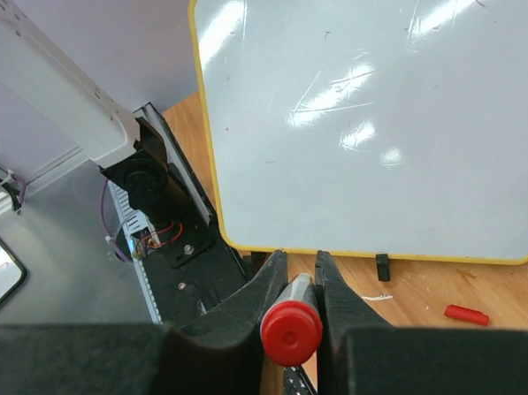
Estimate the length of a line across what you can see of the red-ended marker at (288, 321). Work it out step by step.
Physical span ≈ 1.1 cm
Edge pixels: (261, 328), (319, 315)
Span in pixels = √((319 - 261)² + (328 - 315)²) = 59 px
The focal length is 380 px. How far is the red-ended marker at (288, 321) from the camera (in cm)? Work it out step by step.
Depth = focal length × physical span / span in pixels = 380 × 1.1 / 59 = 7.1 cm
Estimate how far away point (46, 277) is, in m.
0.579
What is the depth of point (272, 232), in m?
0.433
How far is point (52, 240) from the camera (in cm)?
62.2
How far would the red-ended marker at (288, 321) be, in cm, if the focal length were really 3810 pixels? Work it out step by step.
Depth = focal length × physical span / span in pixels = 3810 × 1.1 / 59 = 71.0 cm
